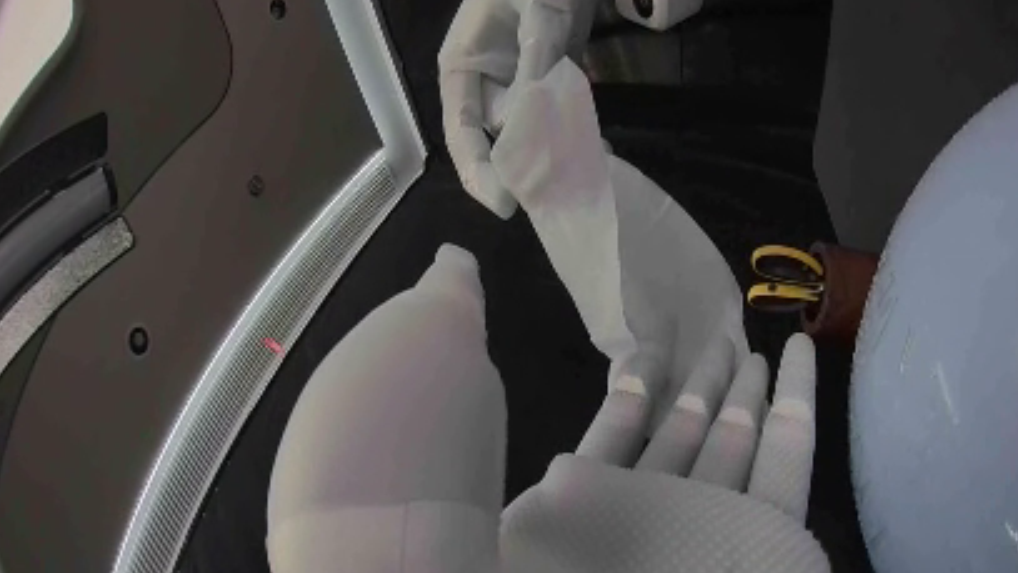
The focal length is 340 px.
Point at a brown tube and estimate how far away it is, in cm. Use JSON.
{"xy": [846, 273], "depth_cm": 25.6}
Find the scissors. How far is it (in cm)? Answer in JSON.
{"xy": [791, 278], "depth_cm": 29.8}
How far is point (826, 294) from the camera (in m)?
0.263
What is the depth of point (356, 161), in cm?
131.7
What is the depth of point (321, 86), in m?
1.088
